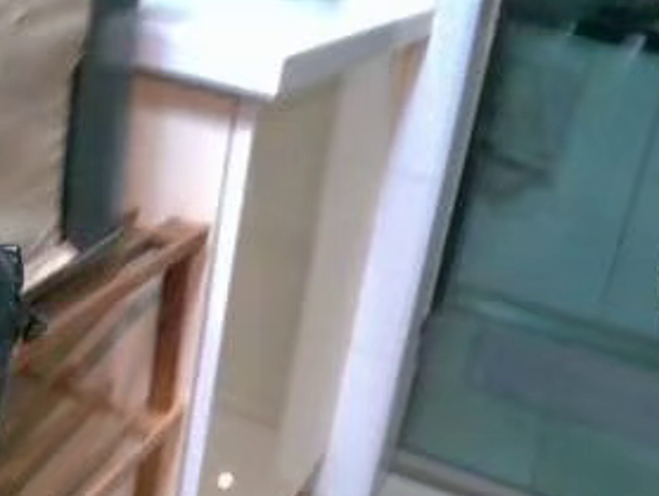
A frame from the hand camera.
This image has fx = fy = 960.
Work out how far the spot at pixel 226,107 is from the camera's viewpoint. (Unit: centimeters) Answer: From the viewpoint of this photo, the spot at pixel 226,107 is 79.9 cm away.
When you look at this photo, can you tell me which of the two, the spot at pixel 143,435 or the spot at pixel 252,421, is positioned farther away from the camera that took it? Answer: Ranking the spot at pixel 143,435 and the spot at pixel 252,421 by depth, the farther comes out as the spot at pixel 252,421.
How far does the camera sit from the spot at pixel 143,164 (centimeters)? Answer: The spot at pixel 143,164 has a depth from the camera of 82.8 cm.
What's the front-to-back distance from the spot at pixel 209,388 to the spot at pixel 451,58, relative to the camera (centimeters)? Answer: The camera's distance to the spot at pixel 451,58 is greater than its distance to the spot at pixel 209,388 by 30.3 cm.
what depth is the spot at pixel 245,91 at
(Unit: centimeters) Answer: Relative to the camera, the spot at pixel 245,91 sits at a depth of 77.9 cm.
